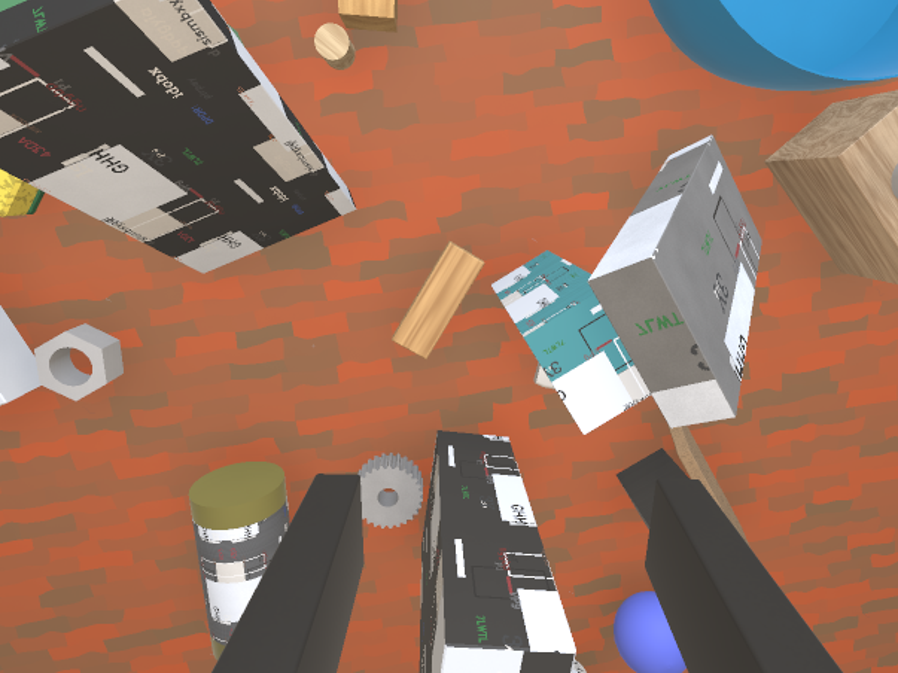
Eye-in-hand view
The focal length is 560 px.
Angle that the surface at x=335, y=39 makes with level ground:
0 deg
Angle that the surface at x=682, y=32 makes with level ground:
81 deg
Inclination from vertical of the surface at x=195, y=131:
28 deg
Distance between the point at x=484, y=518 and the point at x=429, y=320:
12.6 cm
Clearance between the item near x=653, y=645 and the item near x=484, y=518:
10.4 cm
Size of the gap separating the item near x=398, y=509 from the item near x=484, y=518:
0.4 cm
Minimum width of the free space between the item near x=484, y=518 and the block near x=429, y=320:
5.6 cm
